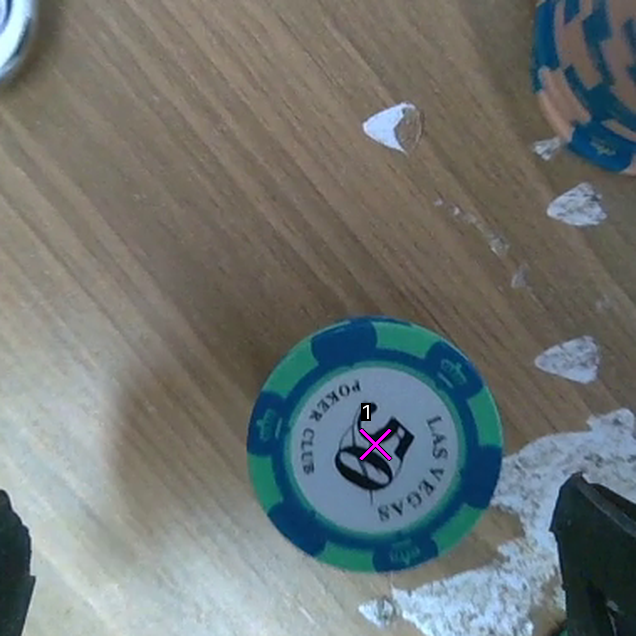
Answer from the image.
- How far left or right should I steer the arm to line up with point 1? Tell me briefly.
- In the left-right direction, point 1 is displaced from the claw by 13 mm right.
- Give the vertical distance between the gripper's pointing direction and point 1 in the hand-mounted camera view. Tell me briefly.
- Relative to where the jaws point in the wrist view, point 1 is 7 mm up.
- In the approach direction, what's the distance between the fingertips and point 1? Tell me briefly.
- The remaining forward travel before the fingers are even with point 1 is 10 mm.
